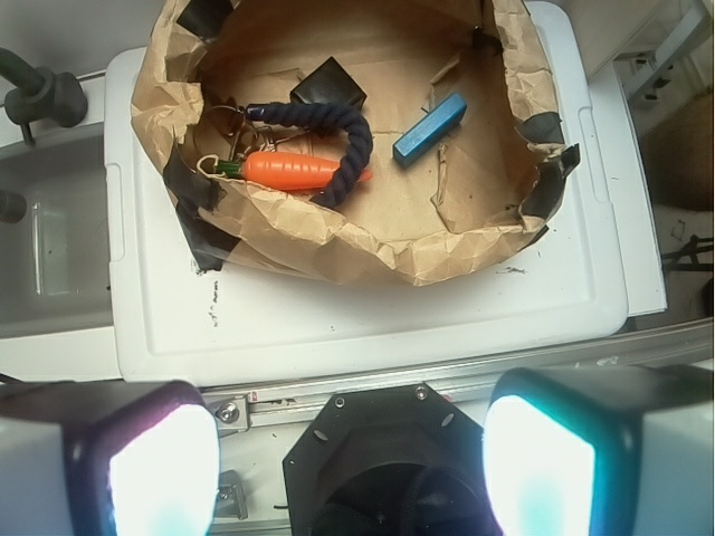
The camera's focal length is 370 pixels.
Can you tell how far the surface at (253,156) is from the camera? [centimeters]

28.1 cm

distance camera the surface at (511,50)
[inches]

8.0 in

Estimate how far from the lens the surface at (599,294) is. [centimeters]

29.0 cm

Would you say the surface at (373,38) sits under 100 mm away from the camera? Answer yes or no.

no

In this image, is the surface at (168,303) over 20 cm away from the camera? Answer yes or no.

yes

